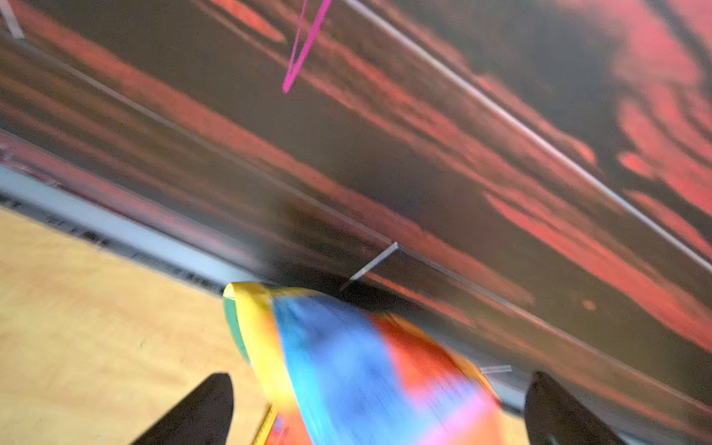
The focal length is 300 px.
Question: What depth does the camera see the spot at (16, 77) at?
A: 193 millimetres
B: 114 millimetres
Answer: A: 193 millimetres

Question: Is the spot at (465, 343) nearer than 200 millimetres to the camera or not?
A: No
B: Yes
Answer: A: No

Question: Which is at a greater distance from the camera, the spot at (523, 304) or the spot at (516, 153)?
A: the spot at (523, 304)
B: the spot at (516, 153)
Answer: A: the spot at (523, 304)

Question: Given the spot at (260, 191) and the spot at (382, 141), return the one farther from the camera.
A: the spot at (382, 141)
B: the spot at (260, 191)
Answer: B: the spot at (260, 191)

